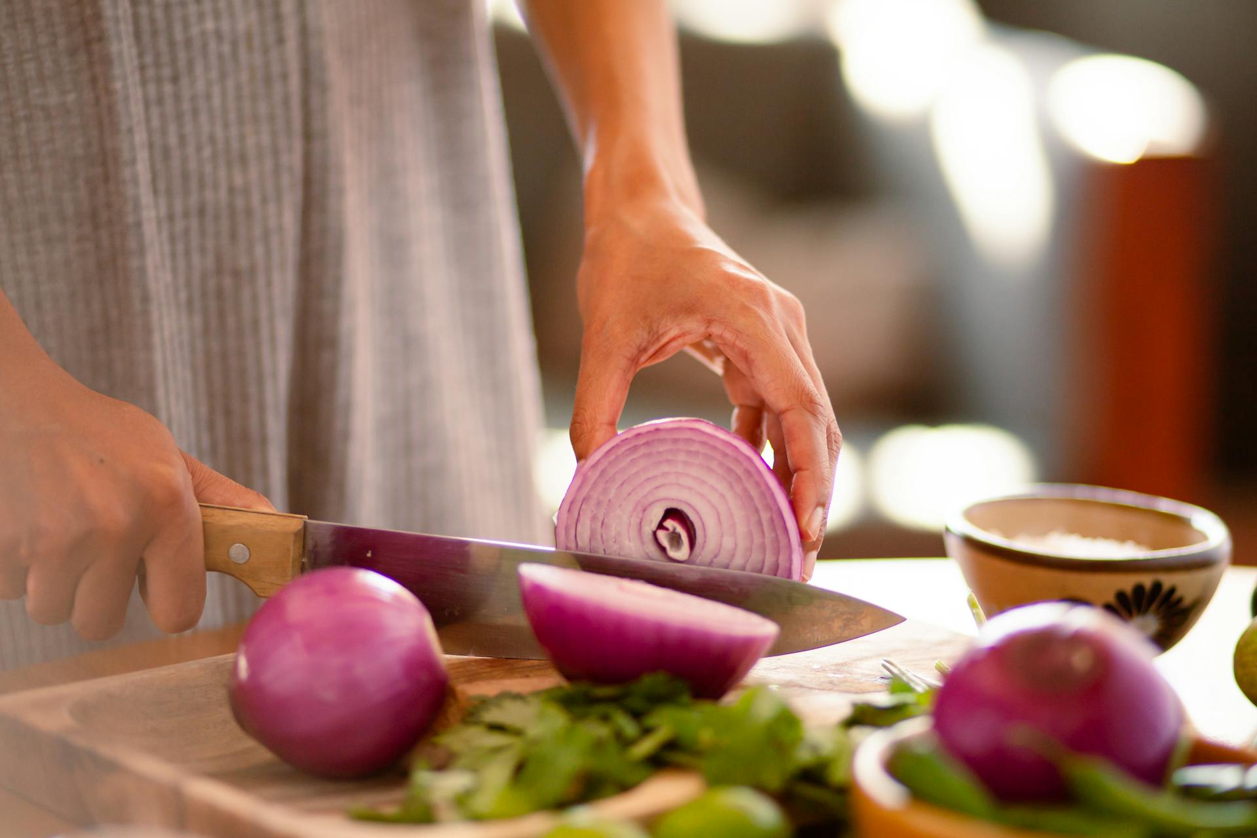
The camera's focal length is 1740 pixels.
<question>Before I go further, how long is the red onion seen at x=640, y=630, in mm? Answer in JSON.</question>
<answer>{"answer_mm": 82}</answer>
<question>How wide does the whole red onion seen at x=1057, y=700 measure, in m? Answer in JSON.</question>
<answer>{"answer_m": 0.067}</answer>
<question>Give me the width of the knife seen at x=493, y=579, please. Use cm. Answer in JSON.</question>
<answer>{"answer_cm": 4.3}</answer>
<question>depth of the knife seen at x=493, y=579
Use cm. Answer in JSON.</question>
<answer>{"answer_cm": 66.8}</answer>
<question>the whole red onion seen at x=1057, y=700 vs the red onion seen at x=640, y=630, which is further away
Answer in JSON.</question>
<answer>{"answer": "red onion"}</answer>
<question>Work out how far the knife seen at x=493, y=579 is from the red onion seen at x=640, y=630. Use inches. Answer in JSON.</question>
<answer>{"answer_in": 4.0}</answer>
